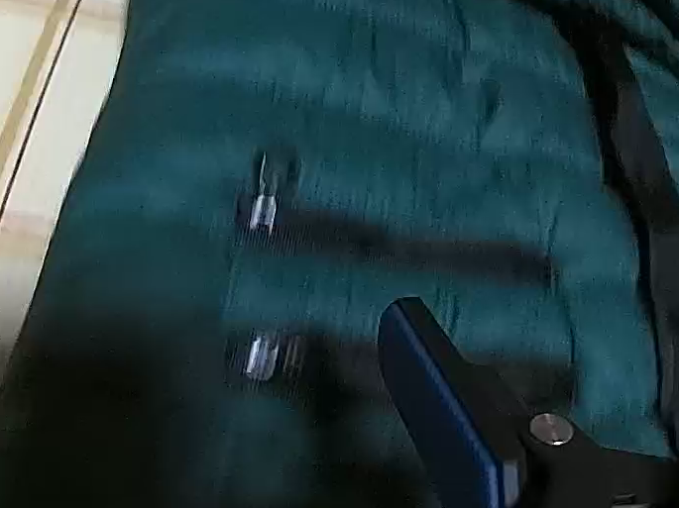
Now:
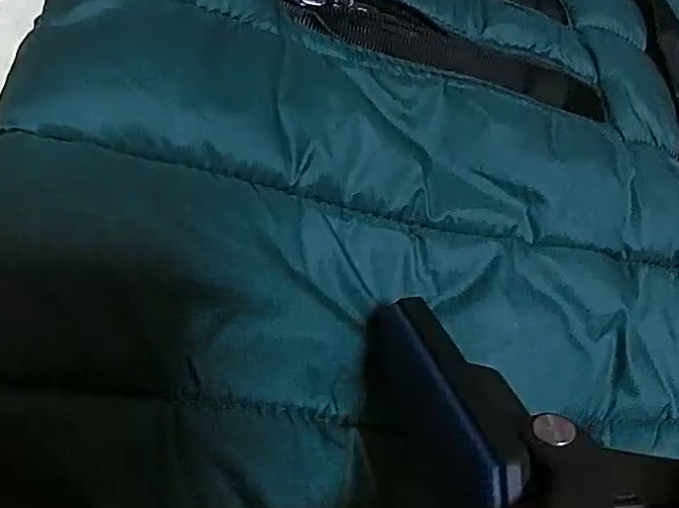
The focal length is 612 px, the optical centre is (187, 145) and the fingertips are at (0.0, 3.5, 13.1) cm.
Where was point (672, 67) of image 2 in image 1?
[659, 293]
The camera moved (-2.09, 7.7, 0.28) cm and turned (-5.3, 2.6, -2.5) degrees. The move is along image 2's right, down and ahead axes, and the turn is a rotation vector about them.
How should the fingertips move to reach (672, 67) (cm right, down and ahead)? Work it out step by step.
In image 1: (659, 293)
Lens distortion: too large to triangulate
Depth by eye ≈ 19.3 cm
Right of the camera ≈ 20.1 cm
Down from the camera ≈ -3.2 cm
Offset = (right, down, depth) - fingertips = (20.1, -3.2, 19.3) - (0.0, 3.5, 13.1) = (20.1, -6.7, 6.2) cm
Between the fingers? no
